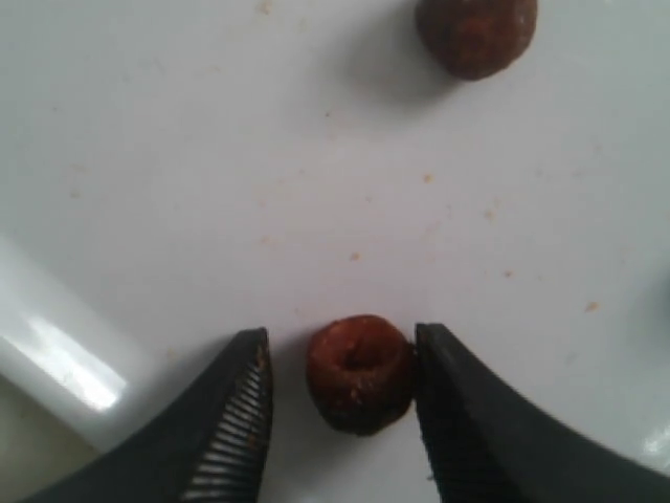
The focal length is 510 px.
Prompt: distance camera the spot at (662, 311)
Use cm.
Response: The spot at (662, 311) sits about 13.4 centimetres away.

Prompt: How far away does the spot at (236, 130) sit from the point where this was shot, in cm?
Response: Approximately 11.2 centimetres.

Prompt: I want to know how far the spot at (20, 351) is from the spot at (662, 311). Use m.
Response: About 0.154 metres.

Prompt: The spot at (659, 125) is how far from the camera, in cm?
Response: I'd say 12.3 centimetres.

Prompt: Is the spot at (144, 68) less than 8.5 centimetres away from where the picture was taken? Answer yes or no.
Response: no

